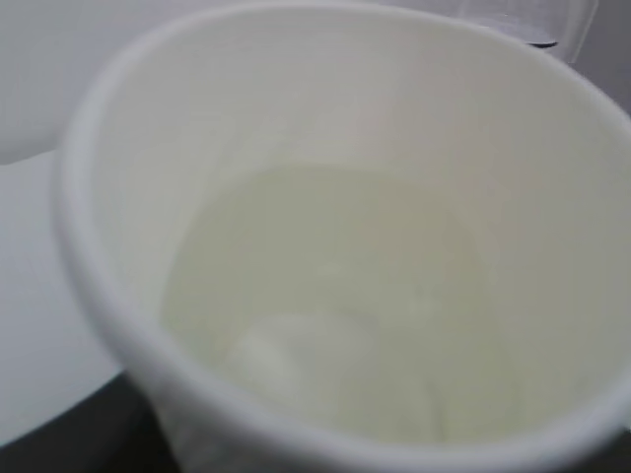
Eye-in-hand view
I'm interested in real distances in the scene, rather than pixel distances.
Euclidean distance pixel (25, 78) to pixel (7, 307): 19.0 cm
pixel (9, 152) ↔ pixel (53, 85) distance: 6.0 cm
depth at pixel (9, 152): 36.3 cm
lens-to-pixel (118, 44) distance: 39.3 cm
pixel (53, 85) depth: 37.1 cm
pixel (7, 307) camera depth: 24.5 cm
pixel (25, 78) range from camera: 35.3 cm
